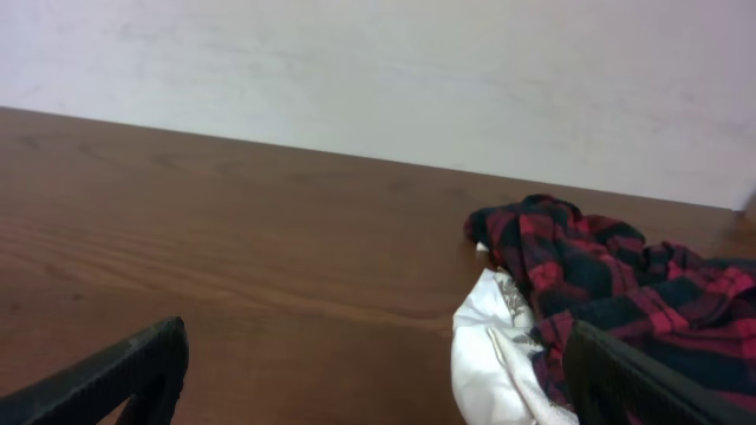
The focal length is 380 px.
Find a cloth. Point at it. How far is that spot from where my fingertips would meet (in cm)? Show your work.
Where the fingertips would meet: at (373, 351), depth ≈ 9.5 cm
Cloth: at (500, 396), depth ≈ 25.6 cm
Ahead = object depth - fingertip depth = 25.6 - 9.5 = 16.1 cm
Right of the fingertips ≈ 8.5 cm
Down from the fingertips ≈ 9.0 cm
Distance = √(ahead² + right² + down²) = √(16.1² + 8.5² + 9.0²) = 20.3 cm
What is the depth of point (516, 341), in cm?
28.3
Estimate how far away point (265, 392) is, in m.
0.259
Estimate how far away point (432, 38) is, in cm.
53.0
